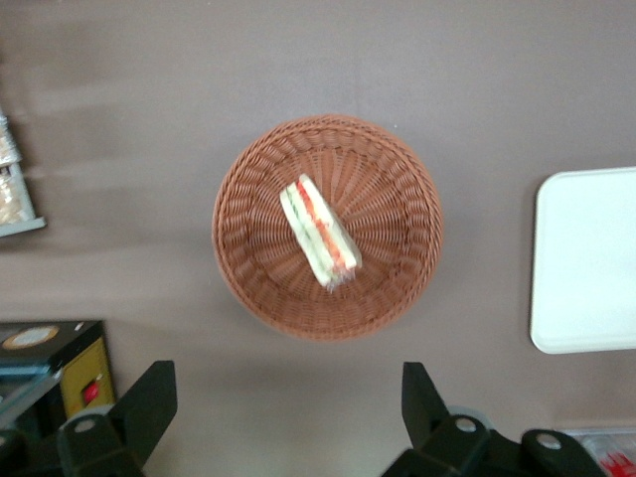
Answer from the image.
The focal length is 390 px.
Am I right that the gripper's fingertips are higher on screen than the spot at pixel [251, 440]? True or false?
True
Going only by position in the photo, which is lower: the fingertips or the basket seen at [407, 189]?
The fingertips
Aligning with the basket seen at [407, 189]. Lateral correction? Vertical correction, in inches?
Right by 5.0in and up by 2.6in
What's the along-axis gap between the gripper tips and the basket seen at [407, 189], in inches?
13.9in
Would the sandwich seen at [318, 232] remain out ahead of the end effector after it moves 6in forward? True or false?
True
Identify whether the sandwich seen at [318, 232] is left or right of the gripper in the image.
Right
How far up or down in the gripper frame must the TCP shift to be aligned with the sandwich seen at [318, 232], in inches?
Up by 0.7in
